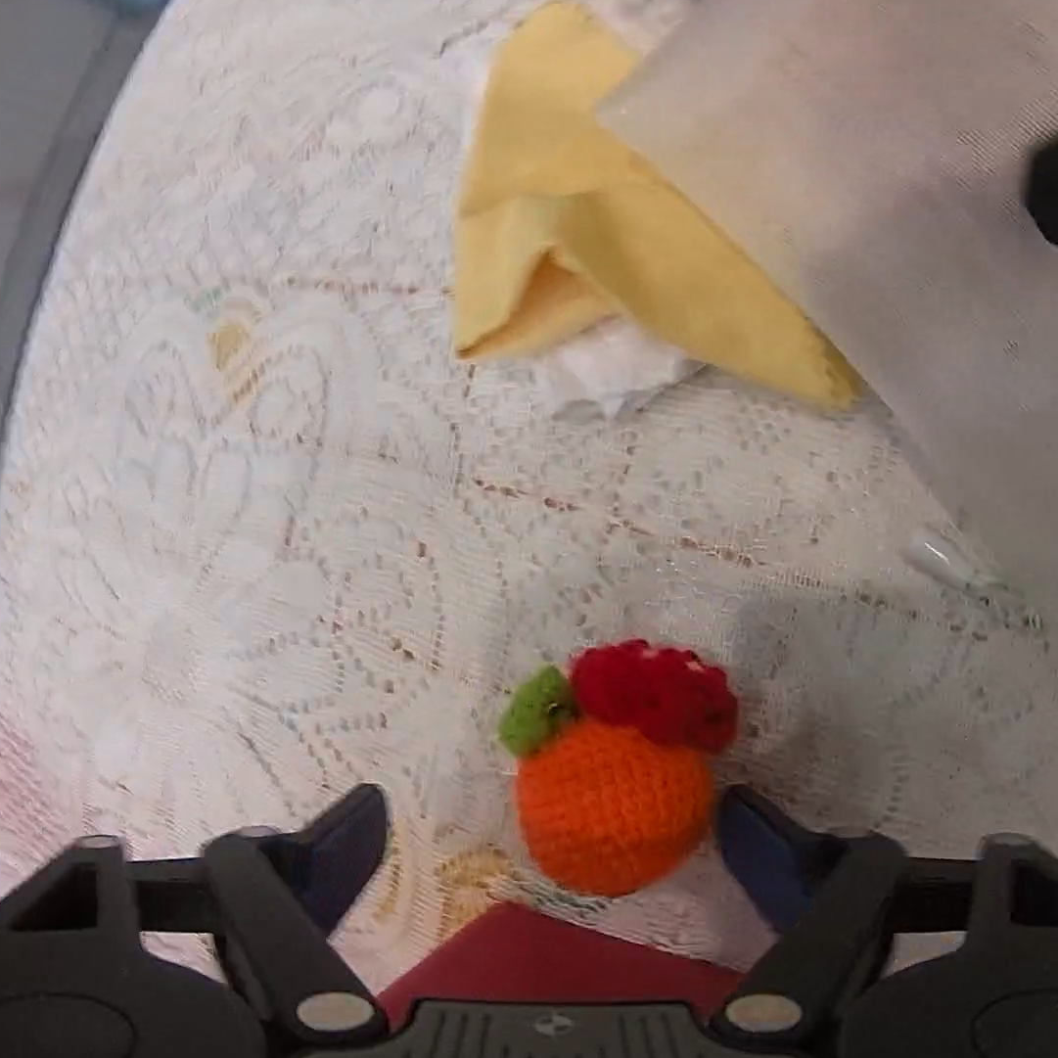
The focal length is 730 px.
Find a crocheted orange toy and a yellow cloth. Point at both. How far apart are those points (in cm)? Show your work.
Crocheted orange toy: at (611, 743), depth ~ 12.6 cm
Yellow cloth: at (574, 235), depth ~ 12.2 cm
Difference in the image plane ~ 9.3 cm
Depth difference = 12.6 - 12.2 = 0.4 cm
Distance = sqrt(difference in the image plane**2 + depth difference**2) = sqrt(9.3**2 + 0.4**2) = 9.3 cm
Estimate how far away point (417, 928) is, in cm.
18.5
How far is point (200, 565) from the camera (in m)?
0.207
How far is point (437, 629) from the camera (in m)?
0.175
